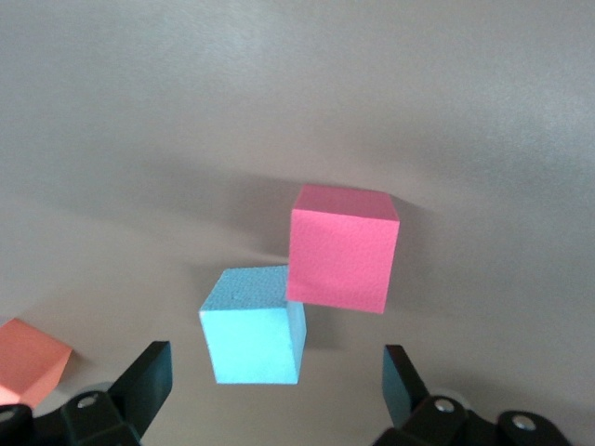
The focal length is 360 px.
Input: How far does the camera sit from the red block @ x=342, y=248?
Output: 20.7 cm
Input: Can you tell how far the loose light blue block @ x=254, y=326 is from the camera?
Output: 23.4 cm
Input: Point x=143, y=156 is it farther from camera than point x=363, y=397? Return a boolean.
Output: false
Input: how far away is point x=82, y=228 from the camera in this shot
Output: 29.3 cm
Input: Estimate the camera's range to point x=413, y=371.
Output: 12.6 cm
